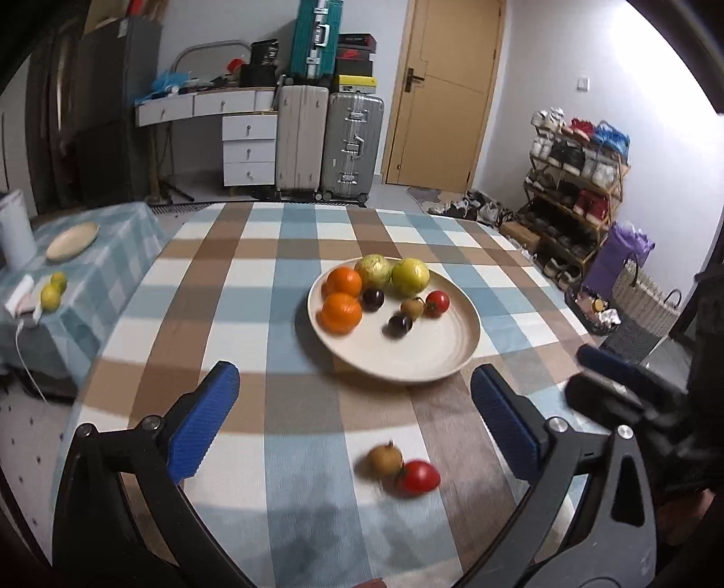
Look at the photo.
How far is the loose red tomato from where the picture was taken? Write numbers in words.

eighteen centimetres

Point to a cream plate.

<462, 358>

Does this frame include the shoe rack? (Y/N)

Y

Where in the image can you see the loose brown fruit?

<385, 459>

